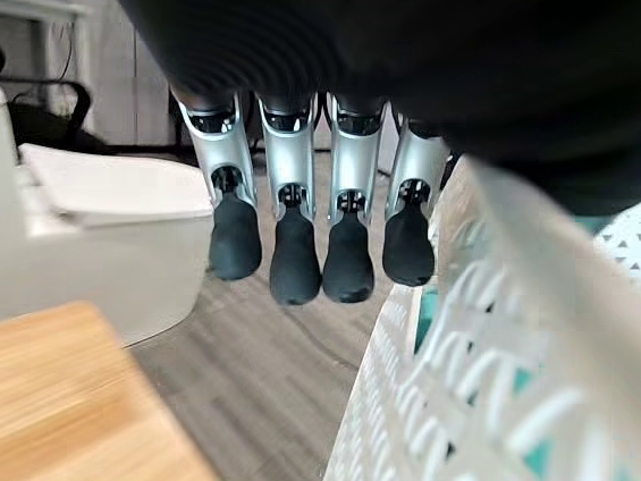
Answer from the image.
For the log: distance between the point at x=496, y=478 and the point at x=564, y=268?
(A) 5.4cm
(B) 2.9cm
(A)
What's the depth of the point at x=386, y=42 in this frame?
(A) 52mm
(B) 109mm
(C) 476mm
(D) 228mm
(A)
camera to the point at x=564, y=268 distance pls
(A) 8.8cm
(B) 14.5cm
(A)
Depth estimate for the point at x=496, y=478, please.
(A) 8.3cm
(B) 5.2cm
(A)
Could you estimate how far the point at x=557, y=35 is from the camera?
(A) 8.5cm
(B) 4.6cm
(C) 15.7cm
(B)
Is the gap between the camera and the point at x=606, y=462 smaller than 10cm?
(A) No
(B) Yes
(B)
